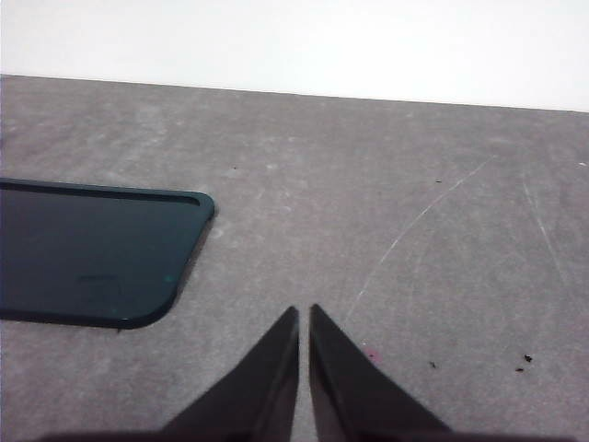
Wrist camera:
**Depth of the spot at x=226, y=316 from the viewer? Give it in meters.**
0.275 m

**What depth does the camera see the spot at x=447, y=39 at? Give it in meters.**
0.628 m

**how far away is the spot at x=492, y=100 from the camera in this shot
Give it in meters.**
0.672 m

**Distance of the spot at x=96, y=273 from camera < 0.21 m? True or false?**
False

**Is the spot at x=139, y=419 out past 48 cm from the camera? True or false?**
False

